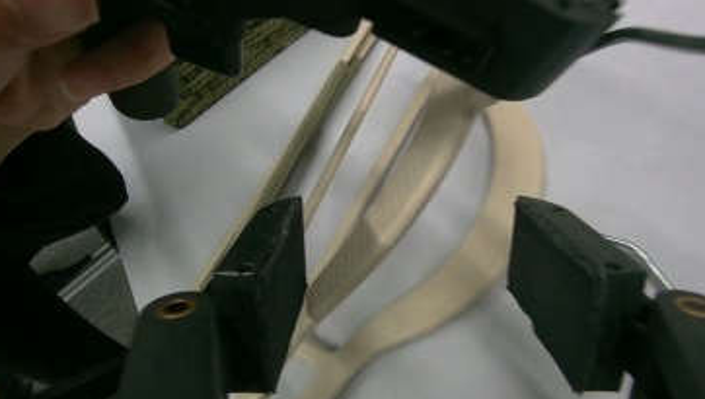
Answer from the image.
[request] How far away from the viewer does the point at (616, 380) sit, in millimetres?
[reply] 70 millimetres
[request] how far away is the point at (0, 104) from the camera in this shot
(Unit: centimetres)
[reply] 12.8 centimetres
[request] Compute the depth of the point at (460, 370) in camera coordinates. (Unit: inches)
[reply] 5.3 inches
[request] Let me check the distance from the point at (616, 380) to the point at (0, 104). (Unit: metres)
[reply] 0.170 metres
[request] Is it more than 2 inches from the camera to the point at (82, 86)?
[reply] yes
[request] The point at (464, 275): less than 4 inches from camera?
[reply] no
